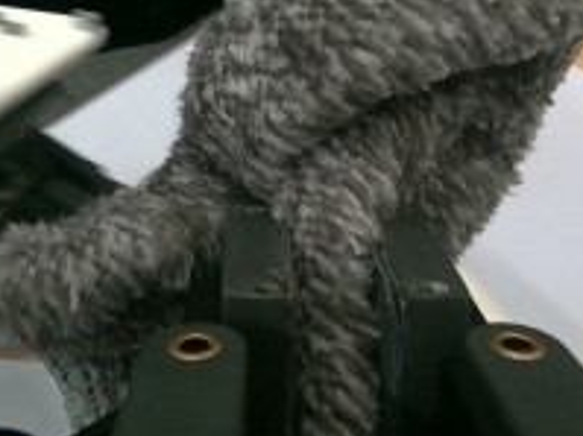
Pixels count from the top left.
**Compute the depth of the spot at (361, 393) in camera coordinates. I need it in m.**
0.080 m

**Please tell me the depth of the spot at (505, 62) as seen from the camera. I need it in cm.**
9.3 cm

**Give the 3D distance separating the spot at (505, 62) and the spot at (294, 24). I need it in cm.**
3.1 cm

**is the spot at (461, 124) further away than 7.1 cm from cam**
yes

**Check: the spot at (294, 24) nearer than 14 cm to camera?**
yes

